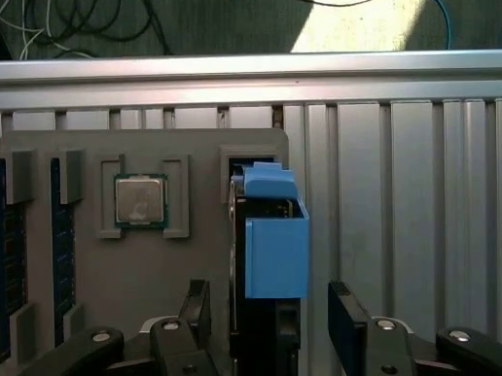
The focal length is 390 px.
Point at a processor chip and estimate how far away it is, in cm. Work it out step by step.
Pixel: (140, 193)
Edges: (141, 174), (141, 227)
Size in the image = 227 - 174 = 53 px
Actual size ≈ 3.7 cm
Depth = focal length * actual size / size in the image = 390 * 3.7 / 53 = 27.2 cm
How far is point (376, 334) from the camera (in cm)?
10.1
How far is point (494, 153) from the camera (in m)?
0.29
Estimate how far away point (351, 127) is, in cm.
28.5
